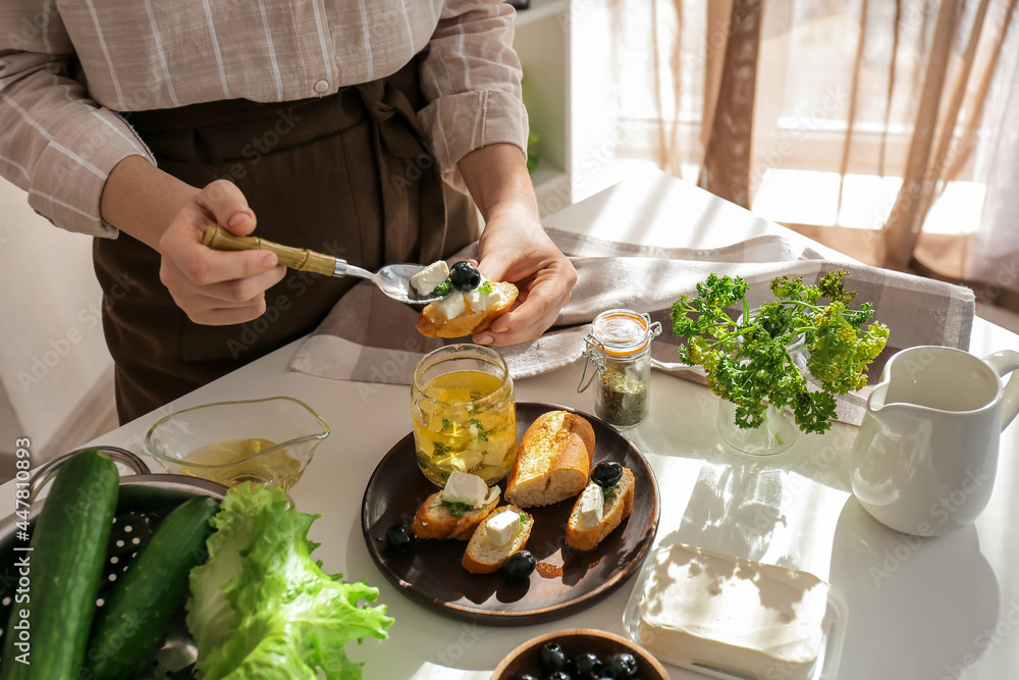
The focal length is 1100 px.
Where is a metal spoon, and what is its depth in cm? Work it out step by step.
Pixel: (324, 263)
Edge pixels: (202, 234), (440, 296)
Span in pixels = √((440 - 202)² + (296 - 234)²) = 246 px
Real span ≈ 19.6 cm
Distance from the camera = focal length · real span / span in pixels = 1100 · 19.6 / 246 = 87.6 cm
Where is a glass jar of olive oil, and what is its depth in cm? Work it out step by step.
Pixel: (464, 413)
Edge pixels: (458, 345), (469, 473)
Span in pixels = √((469 - 458)² + (473 - 345)²) = 128 px
Real span ≈ 10.5 cm
Distance from the camera = focal length · real span / span in pixels = 1100 · 10.5 / 128 = 90.2 cm
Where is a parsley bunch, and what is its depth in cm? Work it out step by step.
Pixel: (769, 340)
Edge pixels: (674, 333), (875, 356)
Span in pixels = √((875 - 674)² + (356 - 333)²) = 202 px
Real span ≈ 15.9 cm
Distance from the camera = focal length · real span / span in pixels = 1100 · 15.9 / 202 = 86.6 cm
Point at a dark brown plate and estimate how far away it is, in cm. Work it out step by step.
Pixel: (546, 540)
Edge pixels: (367, 544), (652, 536)
Span in pixels = √((652 - 367)² + (544 - 536)²) = 285 px
Real span ≈ 21.9 cm
Distance from the camera = focal length · real span / span in pixels = 1100 · 21.9 / 285 = 84.5 cm
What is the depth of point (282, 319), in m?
1.106
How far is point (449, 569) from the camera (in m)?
0.843
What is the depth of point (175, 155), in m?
1.039
